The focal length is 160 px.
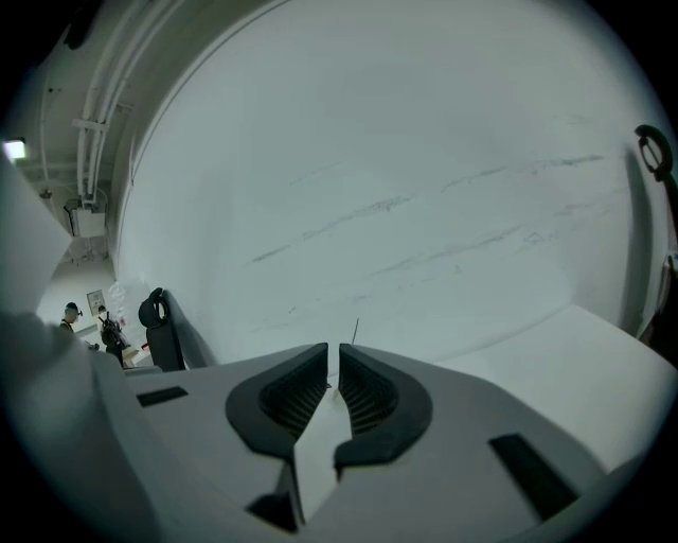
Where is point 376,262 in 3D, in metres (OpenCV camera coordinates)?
(0.067, -0.010, 0.273)

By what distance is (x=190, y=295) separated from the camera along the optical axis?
477mm

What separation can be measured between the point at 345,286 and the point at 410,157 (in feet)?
0.838

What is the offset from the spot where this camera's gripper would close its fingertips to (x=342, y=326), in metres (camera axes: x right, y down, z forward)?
(0.016, 0.064, 0.207)

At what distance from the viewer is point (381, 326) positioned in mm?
290

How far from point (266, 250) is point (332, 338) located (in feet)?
0.781

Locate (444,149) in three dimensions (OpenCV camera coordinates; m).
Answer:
(0.179, -0.201, 0.204)

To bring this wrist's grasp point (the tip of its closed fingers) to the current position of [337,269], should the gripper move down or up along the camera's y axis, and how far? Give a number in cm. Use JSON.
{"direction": "up", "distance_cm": 5.0}

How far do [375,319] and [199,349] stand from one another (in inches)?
31.27

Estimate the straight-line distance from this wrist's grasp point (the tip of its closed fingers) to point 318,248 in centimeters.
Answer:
21.4

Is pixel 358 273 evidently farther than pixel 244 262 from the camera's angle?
No

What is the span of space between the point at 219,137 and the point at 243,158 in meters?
0.155

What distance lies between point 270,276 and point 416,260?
0.298m

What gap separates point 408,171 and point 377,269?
0.176 meters

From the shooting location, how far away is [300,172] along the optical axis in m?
0.280

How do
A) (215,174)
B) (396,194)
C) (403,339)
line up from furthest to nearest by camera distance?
(215,174) → (403,339) → (396,194)

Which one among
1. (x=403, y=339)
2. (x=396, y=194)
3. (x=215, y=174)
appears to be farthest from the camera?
(x=215, y=174)

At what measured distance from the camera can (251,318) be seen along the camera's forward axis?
38.6cm

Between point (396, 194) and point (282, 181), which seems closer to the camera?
point (396, 194)

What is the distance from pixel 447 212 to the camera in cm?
22.5

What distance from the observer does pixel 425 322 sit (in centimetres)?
26.6

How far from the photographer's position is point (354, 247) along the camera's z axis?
0.916 feet

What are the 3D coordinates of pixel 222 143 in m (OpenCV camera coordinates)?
(-0.318, -0.344, 0.318)

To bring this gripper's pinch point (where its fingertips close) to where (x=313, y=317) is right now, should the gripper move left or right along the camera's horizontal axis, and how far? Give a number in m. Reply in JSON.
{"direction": "left", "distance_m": 0.046}

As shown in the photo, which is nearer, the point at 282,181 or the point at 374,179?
the point at 374,179

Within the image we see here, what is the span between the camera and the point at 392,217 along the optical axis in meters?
0.252

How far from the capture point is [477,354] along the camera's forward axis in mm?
238
